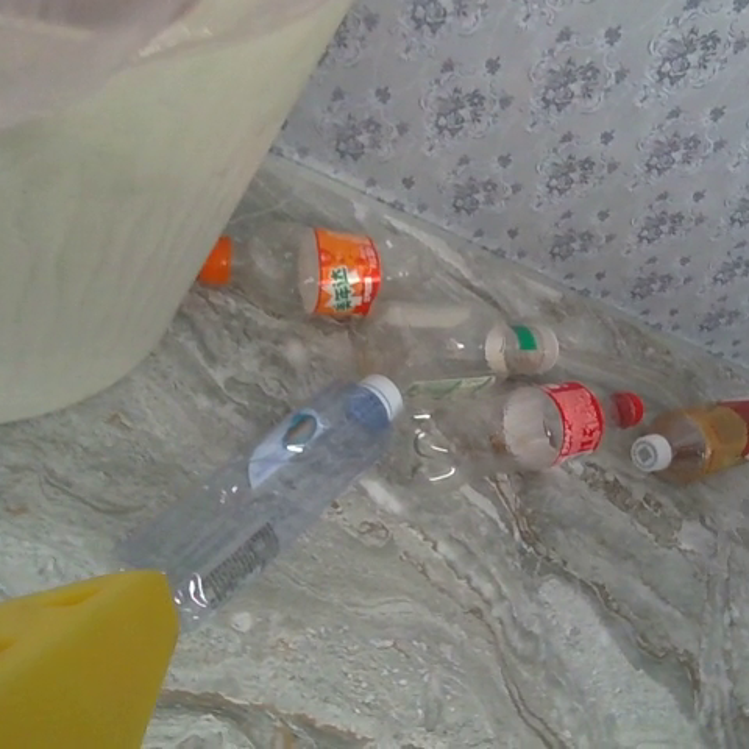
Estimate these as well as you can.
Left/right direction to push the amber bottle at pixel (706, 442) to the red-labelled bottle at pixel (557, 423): left.
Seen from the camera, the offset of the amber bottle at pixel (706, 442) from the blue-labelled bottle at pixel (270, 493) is 323 millimetres to the right, 12 millimetres up and 169 millimetres forward.
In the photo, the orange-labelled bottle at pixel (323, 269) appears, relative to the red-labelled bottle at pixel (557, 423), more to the left.
